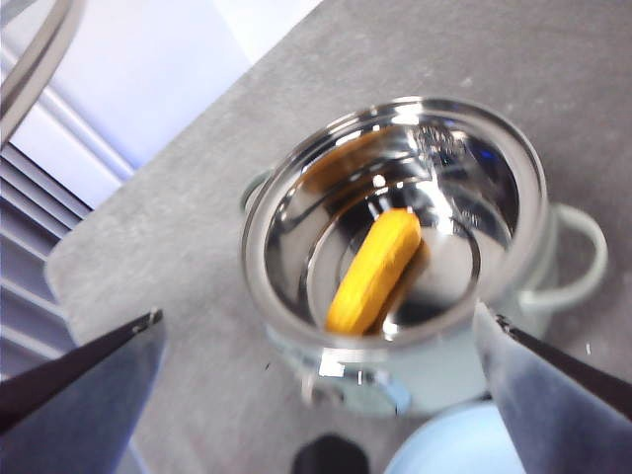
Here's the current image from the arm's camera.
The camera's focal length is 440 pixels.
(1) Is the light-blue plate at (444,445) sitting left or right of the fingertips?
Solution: Right
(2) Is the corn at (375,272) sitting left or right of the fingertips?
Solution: Right
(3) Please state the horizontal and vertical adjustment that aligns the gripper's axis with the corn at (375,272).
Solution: Right by 4.4 centimeters, then down by 8.9 centimeters
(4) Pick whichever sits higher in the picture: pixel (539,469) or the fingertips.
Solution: The fingertips
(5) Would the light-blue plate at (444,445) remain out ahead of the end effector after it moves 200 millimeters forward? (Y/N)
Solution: N
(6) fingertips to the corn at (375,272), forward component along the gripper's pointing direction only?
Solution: 21.7 centimeters
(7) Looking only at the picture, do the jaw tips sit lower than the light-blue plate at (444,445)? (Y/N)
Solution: N
